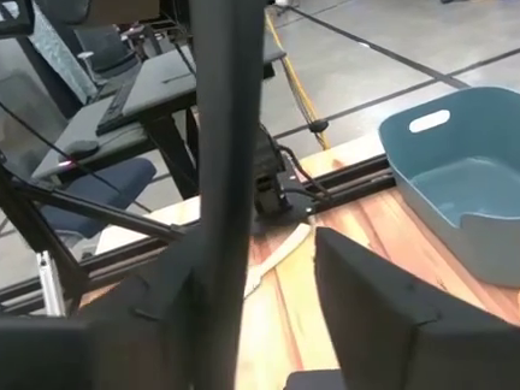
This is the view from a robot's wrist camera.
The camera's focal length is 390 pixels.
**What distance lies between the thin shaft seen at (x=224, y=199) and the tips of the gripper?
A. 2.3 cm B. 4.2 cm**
B

